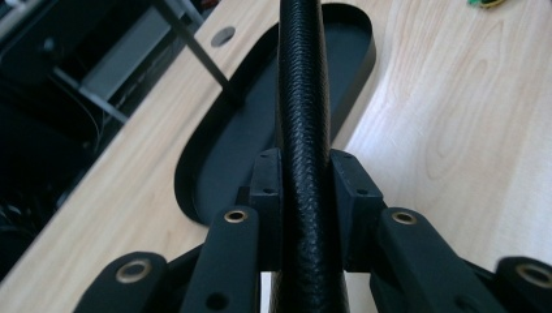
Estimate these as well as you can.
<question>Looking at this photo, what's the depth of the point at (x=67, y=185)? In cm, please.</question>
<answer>153.2</answer>
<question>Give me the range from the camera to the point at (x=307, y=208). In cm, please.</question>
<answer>8.9</answer>
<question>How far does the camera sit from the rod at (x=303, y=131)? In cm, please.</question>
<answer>10.5</answer>
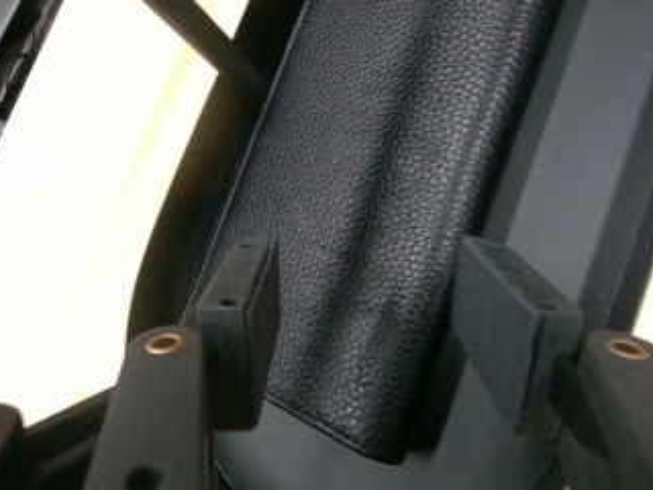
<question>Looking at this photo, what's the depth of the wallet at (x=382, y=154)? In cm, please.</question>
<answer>15.0</answer>
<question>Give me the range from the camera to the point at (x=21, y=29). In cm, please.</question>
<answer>131.9</answer>
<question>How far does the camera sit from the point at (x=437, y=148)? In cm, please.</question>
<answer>14.4</answer>
